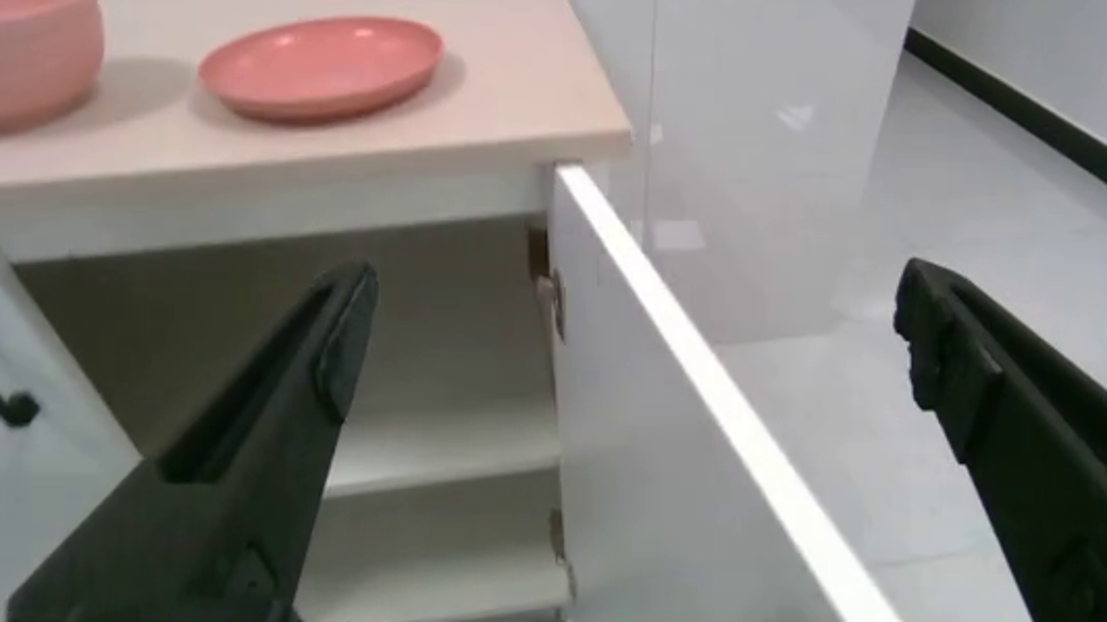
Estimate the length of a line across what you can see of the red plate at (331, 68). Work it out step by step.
Actual size ≈ 15.7 cm
Edges: (203, 83), (441, 56)
Apparent size = √((441 - 203)² + (83 - 56)²) = 240 px
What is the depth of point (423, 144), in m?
0.400
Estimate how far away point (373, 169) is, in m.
0.400
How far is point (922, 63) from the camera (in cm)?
189.6
